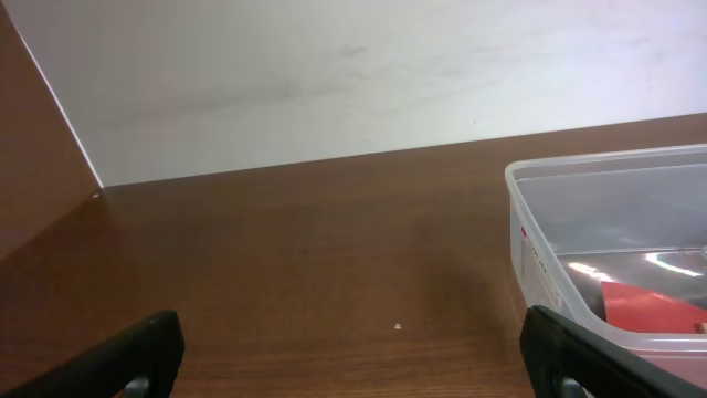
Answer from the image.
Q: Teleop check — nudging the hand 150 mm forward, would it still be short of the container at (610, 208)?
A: Yep.
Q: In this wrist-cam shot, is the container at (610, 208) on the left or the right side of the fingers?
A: right
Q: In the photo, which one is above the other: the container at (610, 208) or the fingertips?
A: The container at (610, 208).
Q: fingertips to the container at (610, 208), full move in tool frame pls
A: 224 mm to the right; 72 mm down; 207 mm forward.
